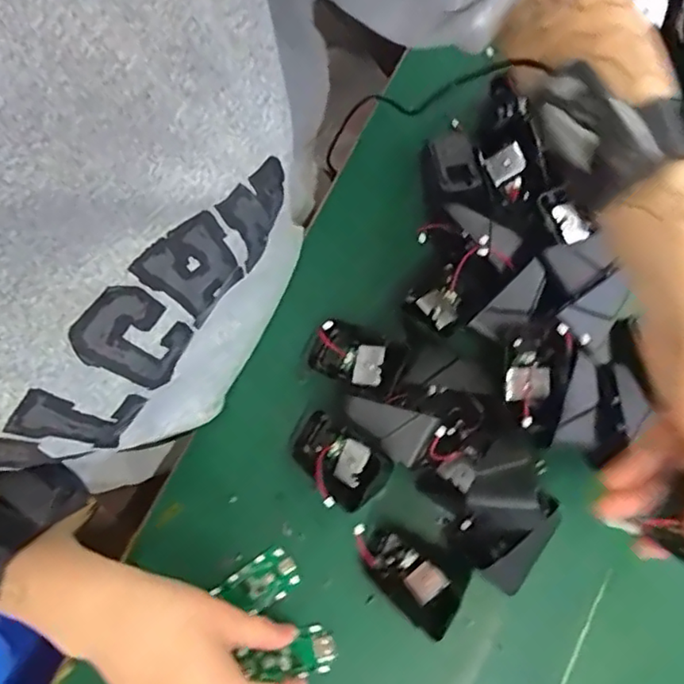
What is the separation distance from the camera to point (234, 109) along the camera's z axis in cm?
26.1

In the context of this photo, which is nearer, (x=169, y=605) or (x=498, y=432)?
(x=169, y=605)

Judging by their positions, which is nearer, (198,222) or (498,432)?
(198,222)

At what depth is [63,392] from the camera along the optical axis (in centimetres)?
26.1

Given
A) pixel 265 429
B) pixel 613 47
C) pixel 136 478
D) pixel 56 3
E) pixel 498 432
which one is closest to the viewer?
pixel 56 3

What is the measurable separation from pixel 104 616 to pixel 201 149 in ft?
0.847

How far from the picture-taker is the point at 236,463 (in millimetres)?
429

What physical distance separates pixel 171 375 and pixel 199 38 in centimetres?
16.9

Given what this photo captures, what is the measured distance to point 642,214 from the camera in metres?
0.298

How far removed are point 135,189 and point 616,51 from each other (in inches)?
9.98

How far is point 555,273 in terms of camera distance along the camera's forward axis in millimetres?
407

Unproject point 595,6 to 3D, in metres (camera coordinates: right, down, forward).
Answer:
(0.133, -0.175, 0.308)

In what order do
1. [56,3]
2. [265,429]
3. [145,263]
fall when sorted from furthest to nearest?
1. [265,429]
2. [145,263]
3. [56,3]

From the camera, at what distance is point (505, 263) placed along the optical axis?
40.5 cm

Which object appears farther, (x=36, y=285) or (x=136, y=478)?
(x=136, y=478)

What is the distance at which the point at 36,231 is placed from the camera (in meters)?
0.219

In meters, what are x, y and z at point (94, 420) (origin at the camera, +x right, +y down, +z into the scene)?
(-0.119, 0.038, 0.284)

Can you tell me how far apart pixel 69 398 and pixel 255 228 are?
12.3 cm

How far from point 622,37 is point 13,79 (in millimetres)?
287

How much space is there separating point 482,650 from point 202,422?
24.8 centimetres

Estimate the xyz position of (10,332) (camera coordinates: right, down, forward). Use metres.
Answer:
(-0.132, -0.004, 0.234)

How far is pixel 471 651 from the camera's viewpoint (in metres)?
0.393

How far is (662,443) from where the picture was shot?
0.994 ft
